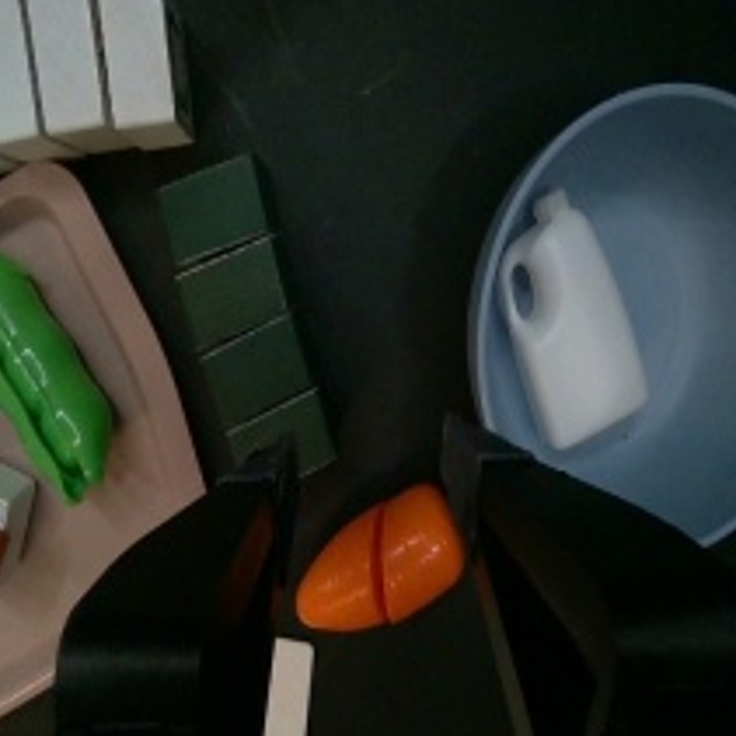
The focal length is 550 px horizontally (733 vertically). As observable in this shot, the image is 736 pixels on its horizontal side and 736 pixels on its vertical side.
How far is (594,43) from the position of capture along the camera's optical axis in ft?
0.769

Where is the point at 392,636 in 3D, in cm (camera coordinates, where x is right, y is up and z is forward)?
(1.1, -9.4, 25.3)

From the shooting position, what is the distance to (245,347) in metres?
0.200

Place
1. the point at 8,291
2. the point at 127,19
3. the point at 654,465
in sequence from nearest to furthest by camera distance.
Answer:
the point at 127,19, the point at 8,291, the point at 654,465

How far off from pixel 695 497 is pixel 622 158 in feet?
0.329

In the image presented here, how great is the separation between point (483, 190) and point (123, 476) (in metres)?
0.183

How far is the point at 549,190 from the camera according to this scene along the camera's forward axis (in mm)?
210

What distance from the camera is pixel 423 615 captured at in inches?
9.97

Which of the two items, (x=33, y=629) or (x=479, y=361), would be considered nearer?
(x=479, y=361)

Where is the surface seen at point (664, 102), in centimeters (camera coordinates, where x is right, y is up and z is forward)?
(9.5, 6.3, 17.9)

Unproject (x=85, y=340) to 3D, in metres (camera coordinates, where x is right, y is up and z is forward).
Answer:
(-0.122, 0.009, 0.230)

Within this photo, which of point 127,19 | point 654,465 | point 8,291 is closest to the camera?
point 127,19

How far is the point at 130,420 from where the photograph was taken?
0.234 metres

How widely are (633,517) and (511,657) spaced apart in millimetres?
34

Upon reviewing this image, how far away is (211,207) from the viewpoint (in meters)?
0.194

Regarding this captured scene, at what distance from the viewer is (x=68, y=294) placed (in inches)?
8.98

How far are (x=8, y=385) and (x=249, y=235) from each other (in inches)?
4.15

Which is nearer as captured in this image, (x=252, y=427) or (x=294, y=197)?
(x=252, y=427)

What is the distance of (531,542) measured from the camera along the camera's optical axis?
3.68 inches

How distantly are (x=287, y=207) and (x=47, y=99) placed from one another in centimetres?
9.3

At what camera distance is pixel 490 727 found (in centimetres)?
25.9

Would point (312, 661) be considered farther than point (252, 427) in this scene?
Yes

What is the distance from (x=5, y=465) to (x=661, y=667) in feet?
0.823
